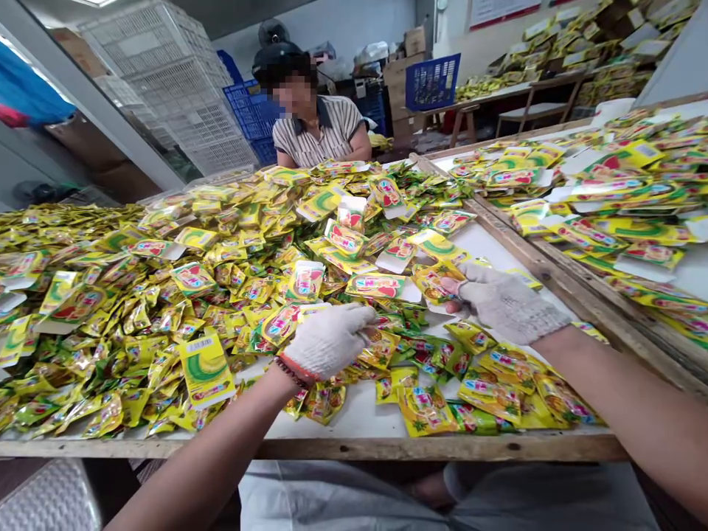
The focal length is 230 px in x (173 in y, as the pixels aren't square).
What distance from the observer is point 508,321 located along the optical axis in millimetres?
245

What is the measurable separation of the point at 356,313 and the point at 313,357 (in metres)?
0.08

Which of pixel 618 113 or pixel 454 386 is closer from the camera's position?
pixel 454 386

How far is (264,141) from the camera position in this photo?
1.79m

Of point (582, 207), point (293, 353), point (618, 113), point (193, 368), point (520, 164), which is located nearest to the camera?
point (293, 353)

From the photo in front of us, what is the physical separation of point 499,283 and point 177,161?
11.269 feet

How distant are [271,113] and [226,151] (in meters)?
0.62

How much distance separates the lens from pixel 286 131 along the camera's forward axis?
101.4cm

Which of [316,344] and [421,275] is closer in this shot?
[316,344]

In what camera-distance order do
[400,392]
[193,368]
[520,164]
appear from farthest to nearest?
[520,164] → [193,368] → [400,392]

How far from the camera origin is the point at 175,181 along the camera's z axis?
6.782 ft

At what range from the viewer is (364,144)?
1025mm

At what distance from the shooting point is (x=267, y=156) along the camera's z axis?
6.011 feet

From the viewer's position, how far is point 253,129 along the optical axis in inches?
68.87

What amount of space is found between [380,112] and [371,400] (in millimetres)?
4657

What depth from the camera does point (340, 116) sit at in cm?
96.3

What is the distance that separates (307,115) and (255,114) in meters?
1.03

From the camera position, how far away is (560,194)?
495mm

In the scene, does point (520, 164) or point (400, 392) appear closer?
point (400, 392)

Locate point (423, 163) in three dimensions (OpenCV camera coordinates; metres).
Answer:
(0.259, -0.508, 0.905)

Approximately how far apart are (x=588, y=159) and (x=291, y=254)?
2.207 ft

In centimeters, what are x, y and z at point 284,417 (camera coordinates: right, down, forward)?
(-9.6, 27.6, 30.4)

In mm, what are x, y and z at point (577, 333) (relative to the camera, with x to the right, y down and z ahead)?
(202, 83, 227)
